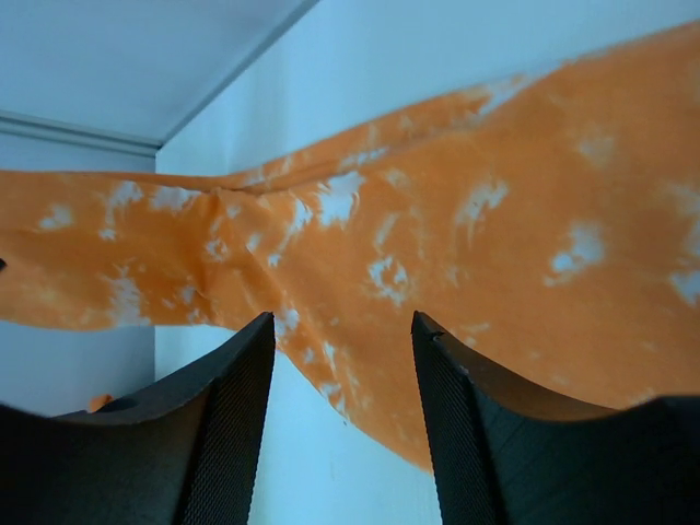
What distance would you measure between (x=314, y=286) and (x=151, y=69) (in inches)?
15.86

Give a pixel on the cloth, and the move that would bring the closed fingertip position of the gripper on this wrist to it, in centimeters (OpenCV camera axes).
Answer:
[438, 252], offset (5.4, -2.7, 10.0)

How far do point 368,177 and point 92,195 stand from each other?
274 millimetres

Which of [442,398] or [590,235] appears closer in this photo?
[442,398]

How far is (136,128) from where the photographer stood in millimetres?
728

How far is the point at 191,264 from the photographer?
46.1 centimetres

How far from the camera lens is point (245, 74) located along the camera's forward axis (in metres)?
0.484

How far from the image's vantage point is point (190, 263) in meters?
0.460

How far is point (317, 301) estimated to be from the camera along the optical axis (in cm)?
32.3

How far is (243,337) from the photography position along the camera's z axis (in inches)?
4.72

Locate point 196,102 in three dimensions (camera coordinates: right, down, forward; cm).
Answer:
(-22.0, -23.4, 61.7)

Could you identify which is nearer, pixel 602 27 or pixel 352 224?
pixel 602 27

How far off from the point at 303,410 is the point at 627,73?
326 millimetres

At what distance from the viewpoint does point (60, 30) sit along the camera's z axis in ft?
1.513

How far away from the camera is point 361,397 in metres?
0.261

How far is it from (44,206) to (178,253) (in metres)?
0.125

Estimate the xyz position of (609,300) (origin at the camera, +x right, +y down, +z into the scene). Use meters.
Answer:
(0.106, 0.015, 0.172)

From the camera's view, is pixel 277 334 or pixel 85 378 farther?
pixel 85 378
